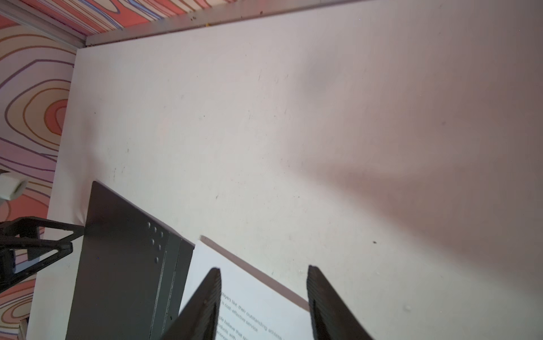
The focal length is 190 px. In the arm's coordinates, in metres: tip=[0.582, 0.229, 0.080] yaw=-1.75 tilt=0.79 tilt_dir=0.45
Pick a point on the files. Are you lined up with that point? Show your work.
Files: pixel (249, 294)
Going straight down, the gripper lands at: (299, 250)
Gap right in the image ≈ -0.045 m
Gap up in the image ≈ -0.039 m
Image right, in the arm's axes = (cos(yaw), sin(yaw)) = (cos(-1.75), sin(-1.75)) = (-0.178, -0.984)
Image up, in the arm's axes = (-sin(yaw), cos(yaw)) = (0.984, -0.178)
Move = gap right × image right + gap up × image up = -0.045 × (-0.178, -0.984) + (-0.039) × (0.984, -0.178) = (-0.030, 0.051) m
Target = tip + move = (0.582, 0.229) + (-0.030, 0.051) = (0.552, 0.280) m
Length of the move = √((-0.030)² + 0.051²) = 0.059 m
Lined up (within 0.02 m)? 0.059 ≥ 0.02, so no
